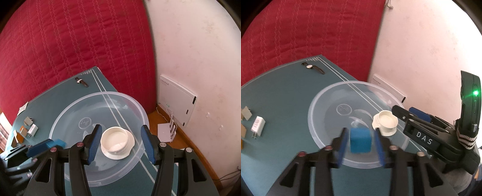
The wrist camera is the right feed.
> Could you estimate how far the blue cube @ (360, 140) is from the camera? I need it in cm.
About 11.3 cm from the camera.
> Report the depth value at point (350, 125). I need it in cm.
Close to 19.9 cm.
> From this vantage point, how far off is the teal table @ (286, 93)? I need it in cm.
21.9 cm.
